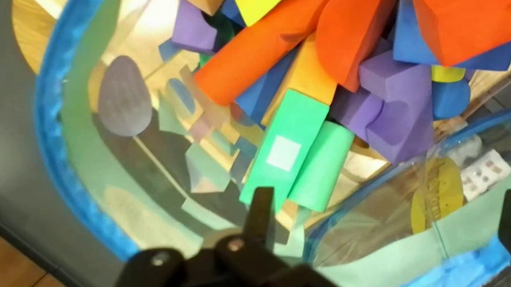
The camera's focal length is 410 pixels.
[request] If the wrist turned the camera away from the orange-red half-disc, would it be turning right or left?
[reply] left
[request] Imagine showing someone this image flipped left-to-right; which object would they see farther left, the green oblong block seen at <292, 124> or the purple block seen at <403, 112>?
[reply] the purple block
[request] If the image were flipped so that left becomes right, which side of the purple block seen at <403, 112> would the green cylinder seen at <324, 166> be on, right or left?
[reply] right
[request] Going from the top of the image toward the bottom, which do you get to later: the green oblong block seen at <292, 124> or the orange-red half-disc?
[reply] the green oblong block
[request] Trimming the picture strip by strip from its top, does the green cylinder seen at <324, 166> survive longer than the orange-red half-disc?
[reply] yes
